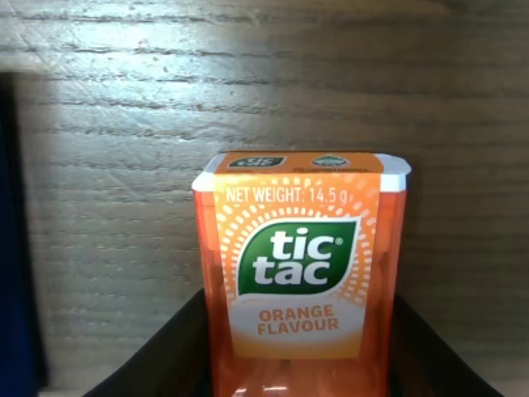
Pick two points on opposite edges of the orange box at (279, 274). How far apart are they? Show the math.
True size ≈ 3.3 cm
Edges: (204, 274), (396, 274)
Size in the image = 396 − 204 = 192 px
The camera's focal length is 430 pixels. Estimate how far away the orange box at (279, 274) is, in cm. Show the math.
Depth = focal length × true size ÷ size in the image = 430 × 3.3 ÷ 192 = 7.4 cm
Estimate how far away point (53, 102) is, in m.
0.085
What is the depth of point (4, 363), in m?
0.088
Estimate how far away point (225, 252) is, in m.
0.073
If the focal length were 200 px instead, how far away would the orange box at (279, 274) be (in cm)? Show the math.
Depth = focal length × true size ÷ size in the image = 200 × 3.3 ÷ 192 = 3.4 cm
